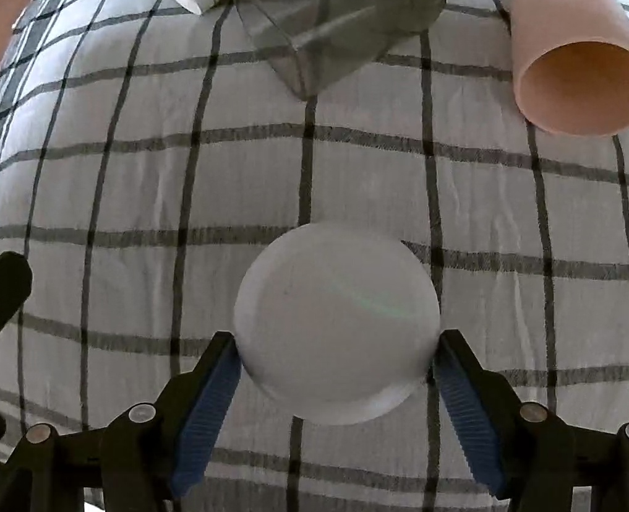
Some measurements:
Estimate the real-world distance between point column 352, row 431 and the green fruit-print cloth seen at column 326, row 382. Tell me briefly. I'd need a view that shows the green fruit-print cloth, and this one doesn't.
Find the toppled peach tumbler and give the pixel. column 571, row 56
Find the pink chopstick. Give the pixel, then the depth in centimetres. The camera can't see the pink chopstick from here.
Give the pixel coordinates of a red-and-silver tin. I'd need a view that shows the red-and-silver tin, and this one doesn't.
